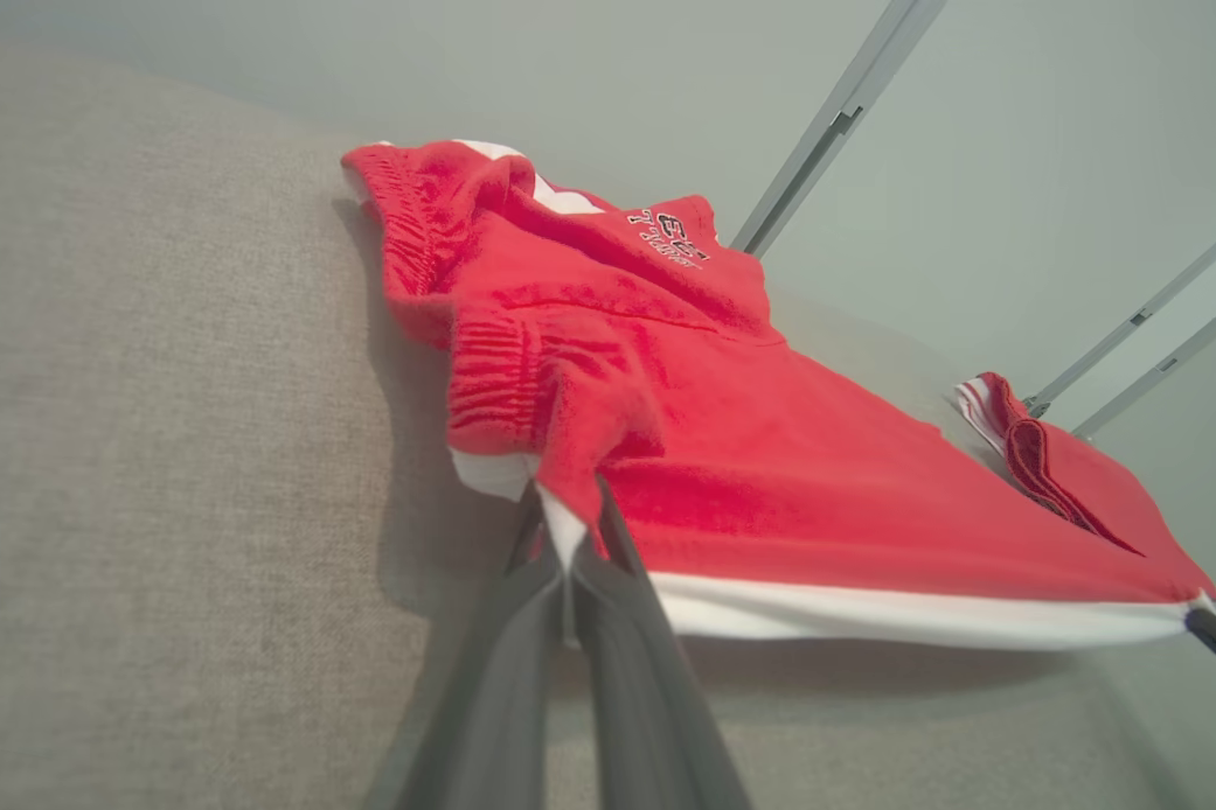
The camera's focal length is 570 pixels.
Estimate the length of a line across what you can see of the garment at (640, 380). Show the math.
Actual span: about 28.3 cm
Opposite edges: (343, 160), (997, 646)
Span in pixels = sqrt((997 - 343)^2 + (646 - 160)^2) = 815 px
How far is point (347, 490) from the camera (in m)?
0.144
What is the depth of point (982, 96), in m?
0.758
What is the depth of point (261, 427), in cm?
14.5
